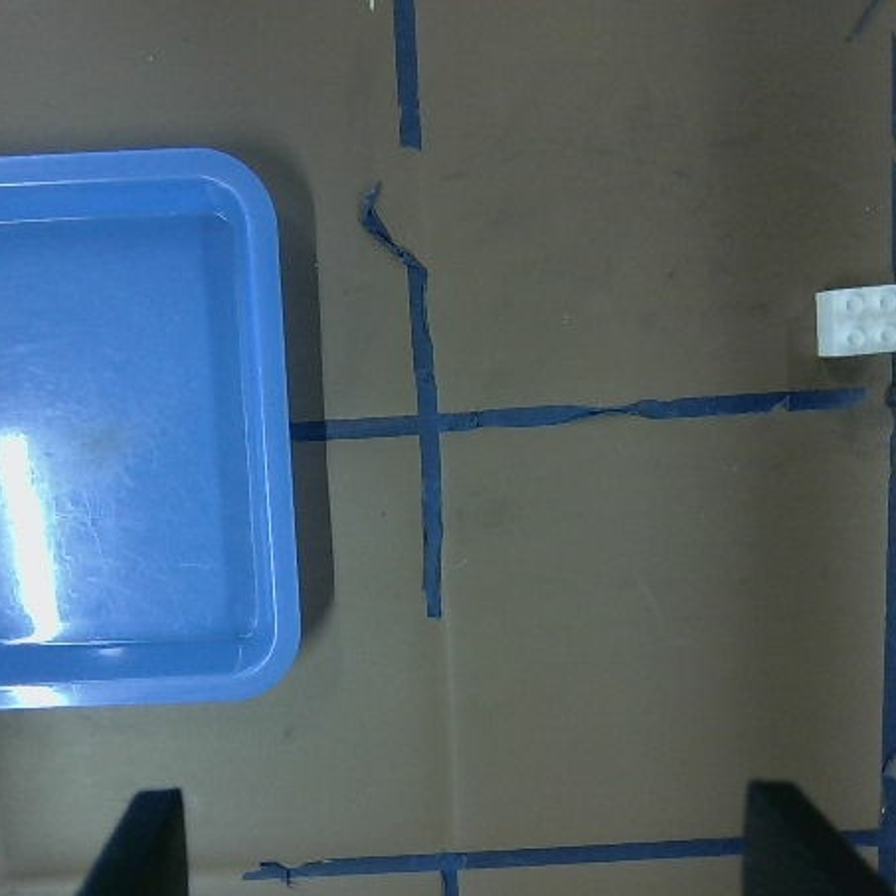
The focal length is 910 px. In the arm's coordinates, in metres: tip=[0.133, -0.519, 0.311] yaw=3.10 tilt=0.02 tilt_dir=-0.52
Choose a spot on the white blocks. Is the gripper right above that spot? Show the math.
White blocks: at (857, 321)
Where the gripper would land: (428, 536)
Error right in the image ≈ 0.206 m
Error up in the image ≈ 0.104 m
Image right, in the arm's axes = (cos(yaw), sin(yaw)) = (cos(3.10), sin(3.10)) = (-0.999, 0.042)
Image up, in the arm's axes = (-sin(yaw), cos(yaw)) = (-0.042, -0.999)
Move = error right × image right + error up × image up = 0.206 × (-0.999, 0.042) + 0.104 × (-0.042, -0.999) = (-0.210, -0.095) m
Target = tip + move = (0.133, -0.519) + (-0.210, -0.095) = (-0.077, -0.614) m
Distance to move = √((-0.210)² + (-0.095)²) = 0.230 m
Lined up (within 0.02 m)? 0.230 ≥ 0.02, so no
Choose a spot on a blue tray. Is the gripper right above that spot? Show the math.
Blue tray: at (151, 297)
Where the gripper would land: (428, 536)
Error right in the image ≈ -0.135 m
Error up in the image ≈ 0.123 m
Image right, in the arm's axes = (cos(yaw), sin(yaw)) = (cos(3.10), sin(3.10)) = (-0.999, 0.042)
Image up, in the arm's axes = (-sin(yaw), cos(yaw)) = (-0.042, -0.999)
Move = error right × image right + error up × image up = -0.135 × (-0.999, 0.042) + 0.123 × (-0.042, -0.999) = (0.130, -0.129) m
Target = tip + move = (0.133, -0.519) + (0.130, -0.129) = (0.263, -0.648) m
Distance to move = √(0.130² + (-0.129)²) = 0.183 m
Lined up (within 0.02 m)? 0.183 ≥ 0.02, so no
